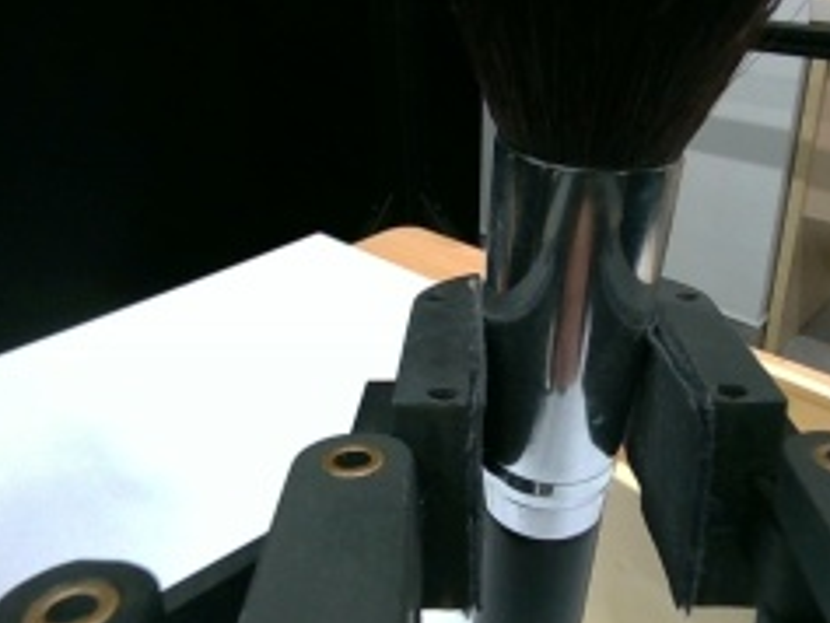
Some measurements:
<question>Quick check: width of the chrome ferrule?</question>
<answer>Best guess: 0.019 m.</answer>
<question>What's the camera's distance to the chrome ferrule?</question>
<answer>Approximately 0.078 m.</answer>
